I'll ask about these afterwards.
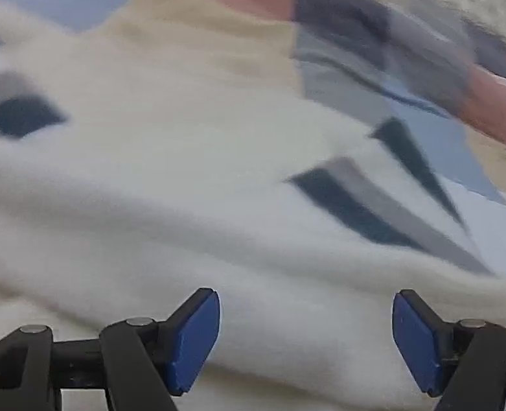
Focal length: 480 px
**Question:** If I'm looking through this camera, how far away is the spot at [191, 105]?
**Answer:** Approx. 43.5 cm

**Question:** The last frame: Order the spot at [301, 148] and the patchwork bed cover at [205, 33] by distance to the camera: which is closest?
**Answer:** The spot at [301, 148]

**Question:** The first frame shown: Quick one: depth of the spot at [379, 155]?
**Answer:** Approx. 36.9 cm

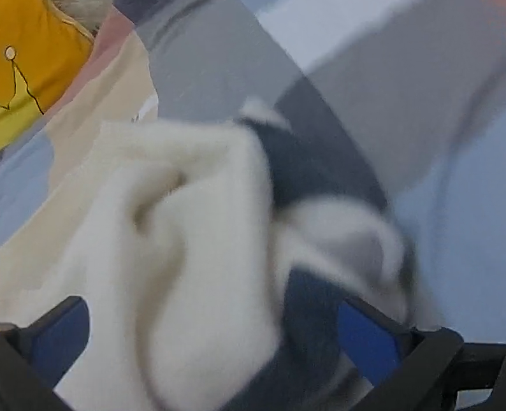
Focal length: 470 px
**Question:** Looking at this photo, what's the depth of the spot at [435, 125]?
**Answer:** Approx. 27.2 cm

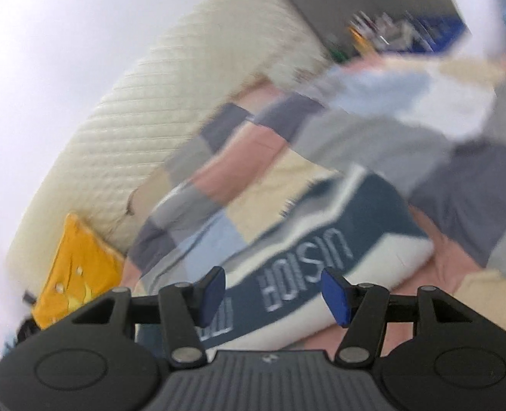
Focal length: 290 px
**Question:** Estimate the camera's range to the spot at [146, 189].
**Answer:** Approx. 97.9 cm

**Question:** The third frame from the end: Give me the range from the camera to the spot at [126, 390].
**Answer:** Approx. 7.7 cm

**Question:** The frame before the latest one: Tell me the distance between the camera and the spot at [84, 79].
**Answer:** Approx. 82.6 cm

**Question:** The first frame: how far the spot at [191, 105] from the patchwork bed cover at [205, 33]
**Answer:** Approx. 22.2 cm

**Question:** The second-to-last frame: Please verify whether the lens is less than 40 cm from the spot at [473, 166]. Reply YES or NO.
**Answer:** YES

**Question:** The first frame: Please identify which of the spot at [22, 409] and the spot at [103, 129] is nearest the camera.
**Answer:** The spot at [22, 409]

